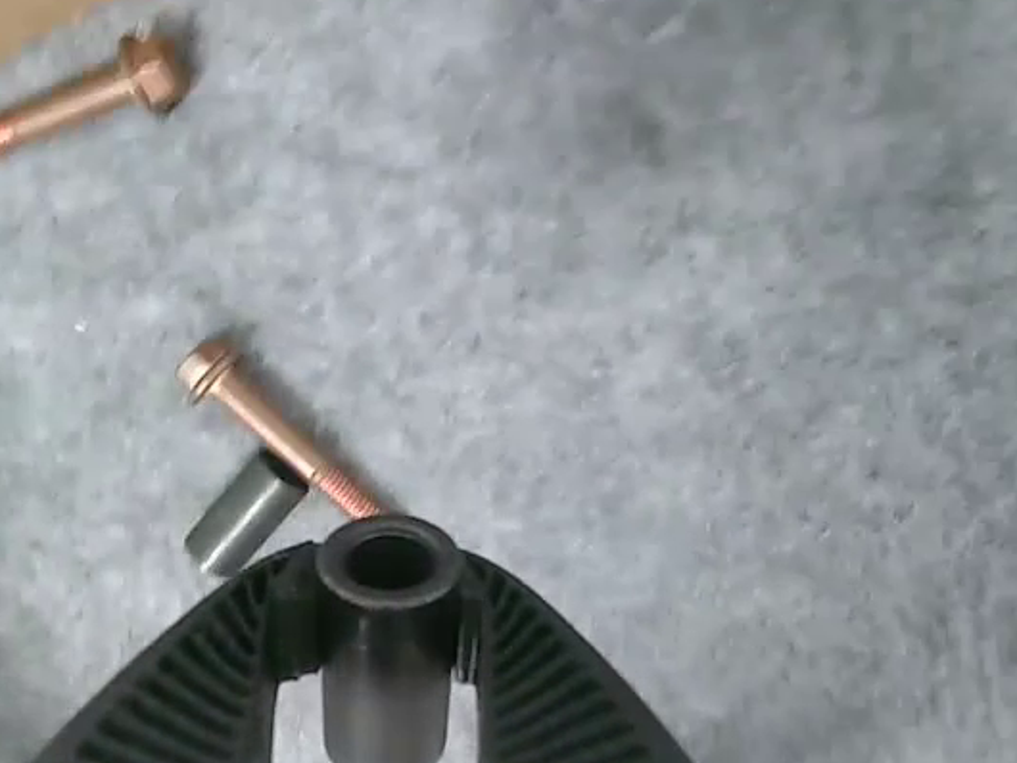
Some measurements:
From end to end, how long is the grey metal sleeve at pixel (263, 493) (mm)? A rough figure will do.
That's around 38 millimeters.
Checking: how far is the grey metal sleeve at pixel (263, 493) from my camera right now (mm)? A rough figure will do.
Somewhere near 233 millimeters.
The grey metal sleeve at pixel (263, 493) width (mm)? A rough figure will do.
17 millimeters, roughly.
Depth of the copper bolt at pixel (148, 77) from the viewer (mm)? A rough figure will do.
The camera is 213 millimeters from the copper bolt at pixel (148, 77).
